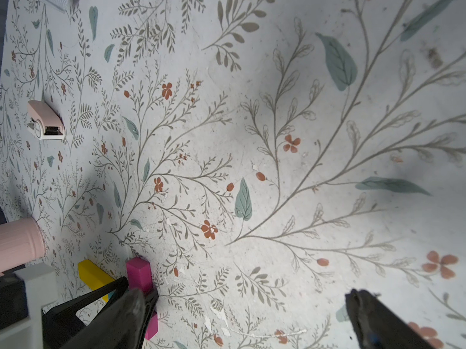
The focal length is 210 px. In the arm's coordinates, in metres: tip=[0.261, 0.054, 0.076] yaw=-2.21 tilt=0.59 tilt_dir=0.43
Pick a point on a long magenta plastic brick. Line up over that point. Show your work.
Long magenta plastic brick: at (138, 267)
Where the gripper would land: (302, 239)
Gap right in the picture: about -0.196 m
Gap up in the picture: about -0.077 m
Picture right, in the arm's axes = (cos(yaw), sin(yaw)) = (cos(-2.21), sin(-2.21)) = (-0.597, -0.803)
Picture up, in the arm's axes = (-sin(yaw), cos(yaw)) = (0.803, -0.597)
Move = gap right * picture right + gap up * picture up = -0.196 * (-0.597, -0.803) + (-0.077) * (0.803, -0.597) = (0.055, 0.203) m
Target = tip + move = (0.261, 0.054) + (0.055, 0.203) = (0.316, 0.257) m
Distance to move = sqrt(0.055^2 + 0.203^2) = 0.210 m
Lined up to begin with (within 0.02 m)? 0.210 >= 0.02, so no
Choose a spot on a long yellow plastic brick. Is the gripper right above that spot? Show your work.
Long yellow plastic brick: at (93, 276)
Where the gripper would land: (302, 239)
Gap right in the picture: about -0.322 m
Gap up in the picture: about -0.132 m
Picture right, in the arm's axes = (cos(yaw), sin(yaw)) = (cos(-2.21), sin(-2.21)) = (-0.597, -0.803)
Picture up, in the arm's axes = (-sin(yaw), cos(yaw)) = (0.803, -0.597)
Move = gap right * picture right + gap up * picture up = -0.322 * (-0.597, -0.803) + (-0.132) * (0.803, -0.597) = (0.086, 0.337) m
Target = tip + move = (0.261, 0.054) + (0.086, 0.337) = (0.347, 0.391) m
Distance to move = sqrt(0.086^2 + 0.337^2) = 0.348 m
Lined up (within 0.02 m)? 0.348 >= 0.02, so no
